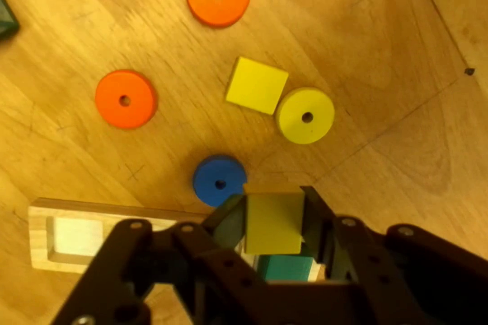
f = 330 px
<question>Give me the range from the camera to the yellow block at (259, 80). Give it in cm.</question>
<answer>Roughly 20 cm.</answer>
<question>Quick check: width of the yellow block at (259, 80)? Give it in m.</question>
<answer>Roughly 0.03 m.</answer>
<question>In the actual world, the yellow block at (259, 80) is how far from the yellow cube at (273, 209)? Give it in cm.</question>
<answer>Roughly 9 cm.</answer>
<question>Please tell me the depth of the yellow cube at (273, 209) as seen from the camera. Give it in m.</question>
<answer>Roughly 0.16 m.</answer>
